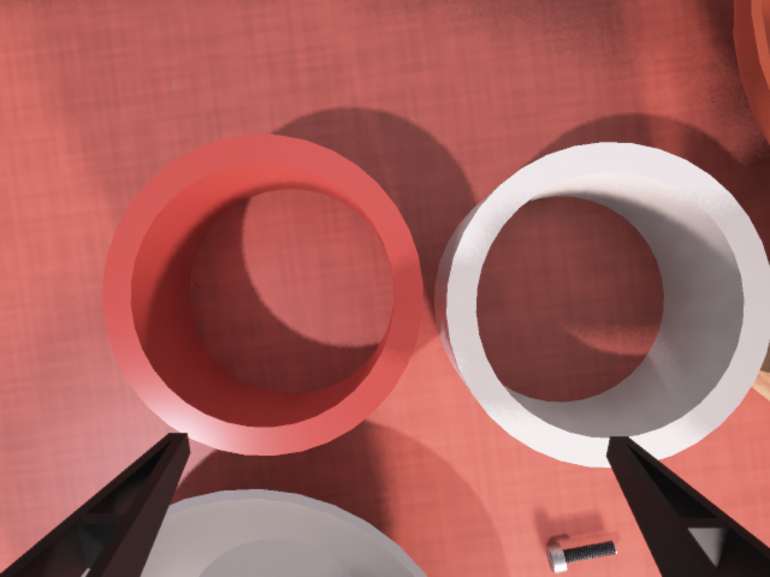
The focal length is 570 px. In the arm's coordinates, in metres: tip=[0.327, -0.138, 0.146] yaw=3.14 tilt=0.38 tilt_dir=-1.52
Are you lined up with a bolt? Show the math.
Bolt: pixel (576, 554)
Going straight down, the gripper lands at: (395, 364)
Error right in the picture ≈ 0.066 m
Error up in the picture ≈ -0.067 m
Picture right, in the arm's axes = (cos(yaw), sin(yaw)) = (cos(3.14), sin(3.14)) = (-1.000, 0.002)
Picture up, in the arm's axes = (-sin(yaw), cos(yaw)) = (-0.002, -1.000)
Move = error right × picture right + error up × picture up = 0.066 × (-1.000, 0.002) + (-0.067) × (-0.002, -1.000) = (-0.066, 0.067) m
New position = tip + move = (0.327, -0.138) + (-0.066, 0.067) = (0.261, -0.071) m
Length of the move = √((-0.066)² + 0.067²) = 0.094 m
Lined up (within 0.02 m)? 0.094 ≥ 0.02, so no
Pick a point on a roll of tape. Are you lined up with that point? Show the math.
Roll of tape: pixel (167, 322)
Going straight down, the gripper lands at: (395, 364)
Error right in the picture ≈ -0.075 m
Error up in the picture ≈ 0.017 m
Picture right, in the arm's axes = (cos(yaw), sin(yaw)) = (cos(3.14), sin(3.14)) = (-1.000, 0.002)
Picture up, in the arm's axes = (-sin(yaw), cos(yaw)) = (-0.002, -1.000)
Move = error right × picture right + error up × picture up = -0.075 × (-1.000, 0.002) + 0.017 × (-0.002, -1.000) = (0.075, -0.017) m
New position = tip + move = (0.327, -0.138) + (0.075, -0.017) = (0.402, -0.155) m
Length of the move = √(0.075² + (-0.017)²) = 0.077 m
Lined up (within 0.02 m)? 0.077 ≥ 0.02, so no
